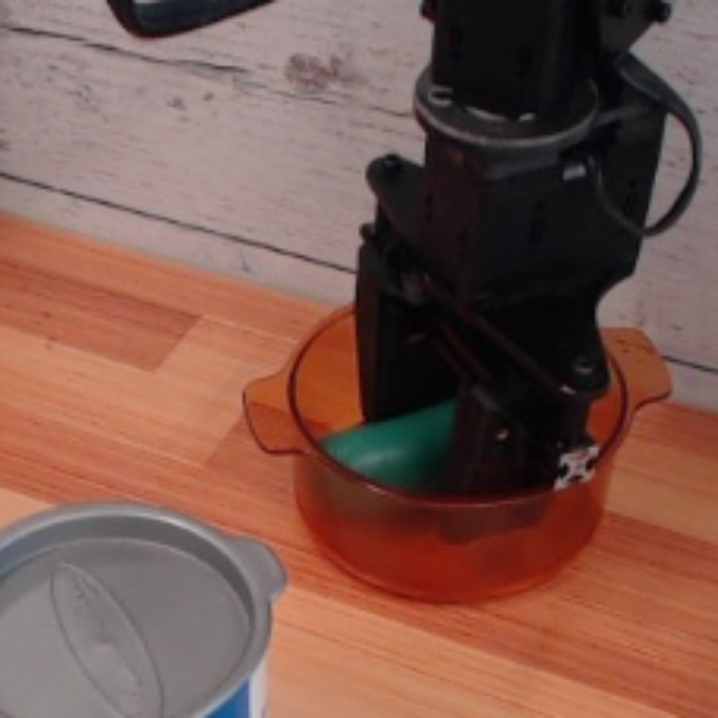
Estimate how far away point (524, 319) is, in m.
0.435
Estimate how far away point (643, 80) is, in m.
0.427
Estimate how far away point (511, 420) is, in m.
0.438
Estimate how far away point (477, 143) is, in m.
0.408
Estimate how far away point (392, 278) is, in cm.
47.7
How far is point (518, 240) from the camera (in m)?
0.432
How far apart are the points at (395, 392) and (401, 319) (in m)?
0.023
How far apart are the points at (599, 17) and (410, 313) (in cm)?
10.7
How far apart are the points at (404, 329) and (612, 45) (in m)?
0.103
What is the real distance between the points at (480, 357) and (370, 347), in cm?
4.3
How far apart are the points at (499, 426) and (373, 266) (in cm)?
6.4
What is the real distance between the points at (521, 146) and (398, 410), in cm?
10.9
